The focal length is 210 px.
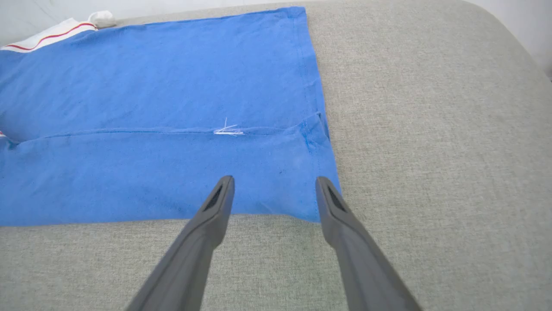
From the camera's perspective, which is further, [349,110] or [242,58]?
[242,58]

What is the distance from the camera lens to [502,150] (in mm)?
180

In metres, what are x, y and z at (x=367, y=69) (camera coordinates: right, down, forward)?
(0.096, -0.108, 0.224)

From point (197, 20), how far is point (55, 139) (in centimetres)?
20.6

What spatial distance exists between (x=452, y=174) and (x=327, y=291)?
0.453 feet

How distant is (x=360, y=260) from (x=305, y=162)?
109 mm

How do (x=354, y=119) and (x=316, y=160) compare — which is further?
(x=354, y=119)

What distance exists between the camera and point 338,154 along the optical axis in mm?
179

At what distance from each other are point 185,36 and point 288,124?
0.590 feet

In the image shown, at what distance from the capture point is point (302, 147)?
0.578 ft

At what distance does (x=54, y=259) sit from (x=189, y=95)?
0.172 m

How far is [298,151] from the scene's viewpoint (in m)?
0.175

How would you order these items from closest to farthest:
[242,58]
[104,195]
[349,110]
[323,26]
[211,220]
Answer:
1. [211,220]
2. [104,195]
3. [349,110]
4. [242,58]
5. [323,26]

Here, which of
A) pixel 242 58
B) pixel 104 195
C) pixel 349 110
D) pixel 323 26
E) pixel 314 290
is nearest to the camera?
pixel 314 290

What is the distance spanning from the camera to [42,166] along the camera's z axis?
0.181m

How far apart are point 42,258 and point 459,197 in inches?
12.76

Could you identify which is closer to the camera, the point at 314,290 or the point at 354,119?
the point at 314,290

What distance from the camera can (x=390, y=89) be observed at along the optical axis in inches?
8.26

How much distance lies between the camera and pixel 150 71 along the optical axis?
8.88 inches

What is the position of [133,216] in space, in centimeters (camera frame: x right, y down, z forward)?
(-10.8, 3.4, 15.9)

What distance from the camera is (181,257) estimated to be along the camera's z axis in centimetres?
6.7

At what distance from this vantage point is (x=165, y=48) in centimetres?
24.2

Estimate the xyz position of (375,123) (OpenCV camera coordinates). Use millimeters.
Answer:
(89, -43, 192)
